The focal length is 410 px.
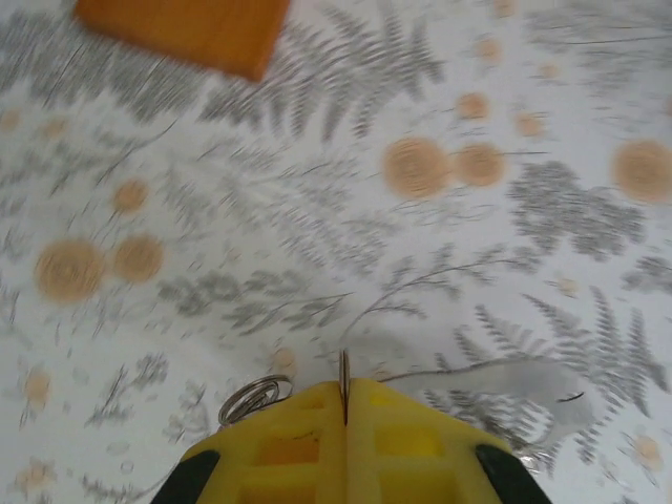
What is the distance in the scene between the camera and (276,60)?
265 millimetres

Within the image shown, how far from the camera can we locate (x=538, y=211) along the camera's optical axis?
252 mm

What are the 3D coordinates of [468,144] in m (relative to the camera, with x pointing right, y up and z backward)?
(0.082, 0.068, -0.258)

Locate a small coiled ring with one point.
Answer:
(250, 400)

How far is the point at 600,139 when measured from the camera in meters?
0.261

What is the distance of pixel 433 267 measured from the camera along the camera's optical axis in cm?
24.5

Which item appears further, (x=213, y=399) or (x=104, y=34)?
(x=104, y=34)

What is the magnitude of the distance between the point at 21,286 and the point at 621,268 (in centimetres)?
35.9

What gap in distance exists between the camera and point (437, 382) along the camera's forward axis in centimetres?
23.4

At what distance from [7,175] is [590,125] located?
1.207ft

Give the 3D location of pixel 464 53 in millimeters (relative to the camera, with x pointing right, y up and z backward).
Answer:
(83, 132, -268)

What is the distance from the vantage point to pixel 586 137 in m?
0.261

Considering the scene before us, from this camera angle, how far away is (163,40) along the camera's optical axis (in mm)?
248

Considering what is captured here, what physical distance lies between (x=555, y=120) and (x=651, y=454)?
20.6 centimetres

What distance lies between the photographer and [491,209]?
251 mm

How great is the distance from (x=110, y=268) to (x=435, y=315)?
19.4 centimetres
